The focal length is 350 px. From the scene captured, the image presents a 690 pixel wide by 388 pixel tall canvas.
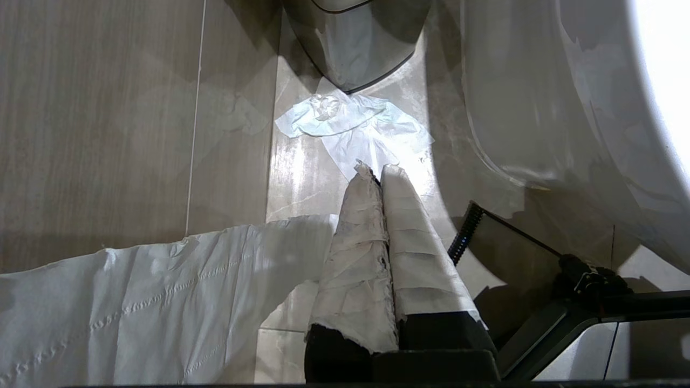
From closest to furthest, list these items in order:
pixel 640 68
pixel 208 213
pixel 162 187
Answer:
pixel 640 68 → pixel 162 187 → pixel 208 213

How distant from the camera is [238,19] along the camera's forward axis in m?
0.42

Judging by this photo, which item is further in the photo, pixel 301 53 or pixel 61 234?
pixel 301 53

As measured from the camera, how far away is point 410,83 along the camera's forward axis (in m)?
0.63

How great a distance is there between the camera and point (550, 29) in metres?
0.30

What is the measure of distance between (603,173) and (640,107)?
3.24 inches

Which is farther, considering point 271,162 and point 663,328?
point 271,162

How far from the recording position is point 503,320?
1.893 feet

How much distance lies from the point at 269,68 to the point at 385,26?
22.6 centimetres

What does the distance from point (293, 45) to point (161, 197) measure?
41.0 cm

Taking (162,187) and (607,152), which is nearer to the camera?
(607,152)

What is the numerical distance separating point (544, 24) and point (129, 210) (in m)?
0.38

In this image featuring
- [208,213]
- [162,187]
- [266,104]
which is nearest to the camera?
[162,187]

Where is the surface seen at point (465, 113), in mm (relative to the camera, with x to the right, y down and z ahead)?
(211, -140, 620)

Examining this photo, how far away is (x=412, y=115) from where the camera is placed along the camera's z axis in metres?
0.62

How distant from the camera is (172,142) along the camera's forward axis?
1.032 feet

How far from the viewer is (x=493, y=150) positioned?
1.908 feet

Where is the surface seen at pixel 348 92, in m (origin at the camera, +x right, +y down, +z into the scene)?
(0.006, -0.175, 0.614)

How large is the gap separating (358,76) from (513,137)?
248mm

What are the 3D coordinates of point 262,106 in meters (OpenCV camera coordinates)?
(-0.129, -0.138, 0.559)

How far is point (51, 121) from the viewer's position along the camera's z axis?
7.62 inches

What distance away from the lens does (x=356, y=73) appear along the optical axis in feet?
1.74

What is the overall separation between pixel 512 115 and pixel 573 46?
243 mm
